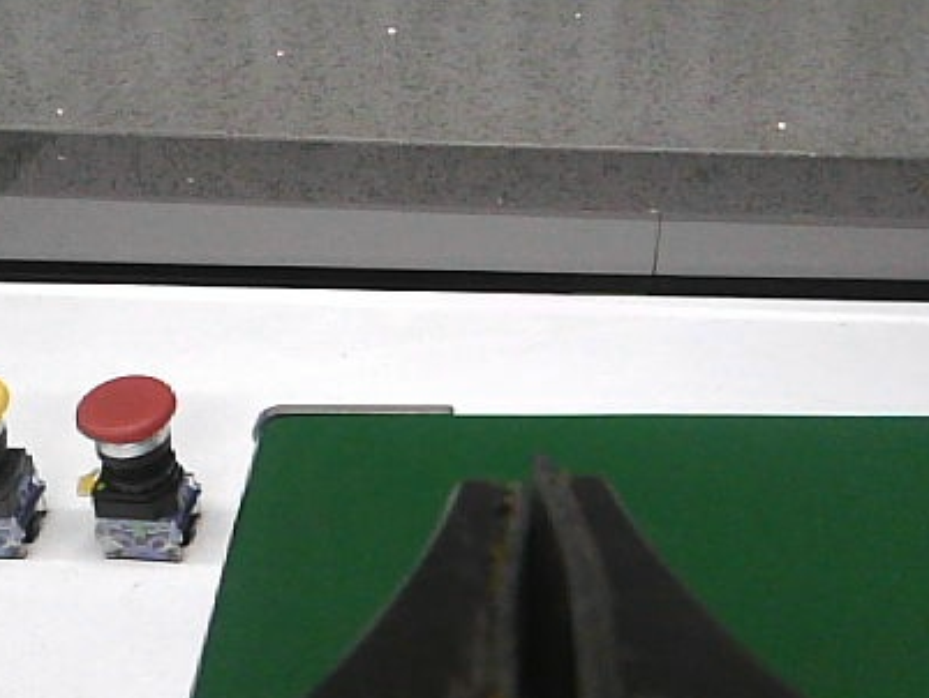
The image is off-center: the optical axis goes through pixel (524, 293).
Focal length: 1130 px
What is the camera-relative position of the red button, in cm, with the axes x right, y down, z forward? (-15.7, 4.6, 45.3)
